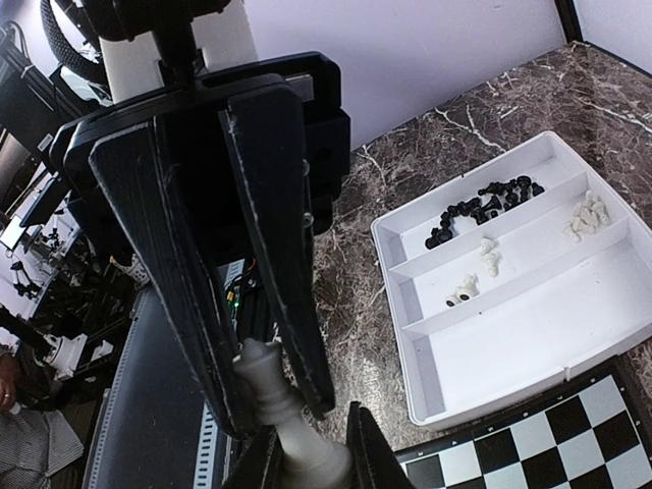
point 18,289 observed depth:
2.092 m.
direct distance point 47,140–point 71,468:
0.837 m.
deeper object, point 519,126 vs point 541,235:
Point 519,126.
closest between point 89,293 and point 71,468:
Point 71,468.
